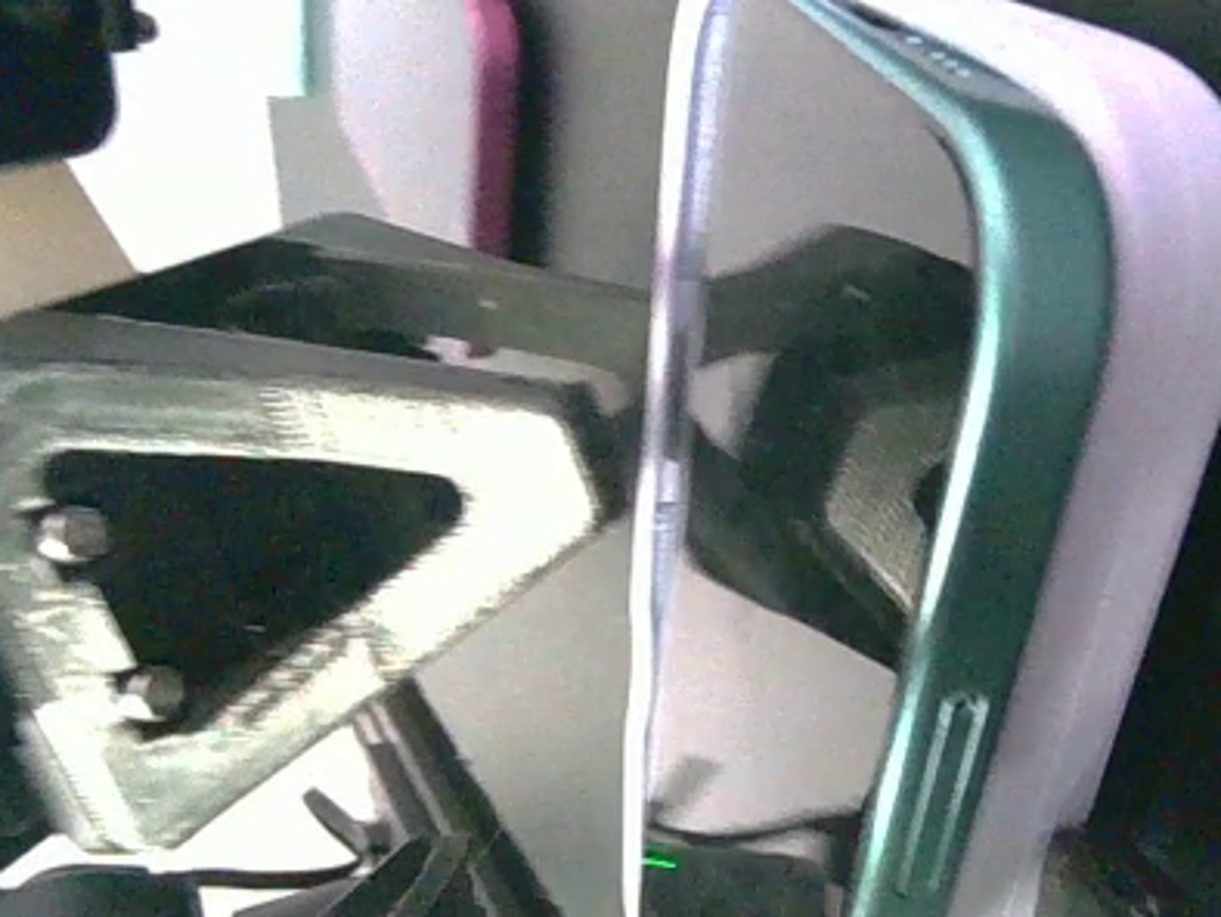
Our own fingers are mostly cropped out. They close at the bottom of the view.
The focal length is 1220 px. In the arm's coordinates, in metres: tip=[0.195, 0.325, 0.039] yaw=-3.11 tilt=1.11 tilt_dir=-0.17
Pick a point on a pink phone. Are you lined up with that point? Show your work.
Pink phone: pixel (423, 29)
Spot straight below the gripper: (840, 872)
Error right in the image ≈ -0.175 m
Error up in the image ≈ 0.079 m
Image right, in the arm's axes = (cos(yaw), sin(yaw)) = (cos(-3.11), sin(-3.11)) = (-1.000, -0.032)
Image up, in the arm's axes = (-sin(yaw), cos(yaw)) = (0.032, -1.000)
Move = error right × image right + error up × image up = -0.175 × (-1.000, -0.032) + 0.079 × (0.032, -1.000) = (0.178, -0.073) m
New position = tip + move = (0.195, 0.325) + (0.178, -0.073) = (0.373, 0.252) m
Length of the move = √(0.178² + (-0.073)²) = 0.192 m
Lined up (within 0.02 m)? 0.192 ≥ 0.02, so no
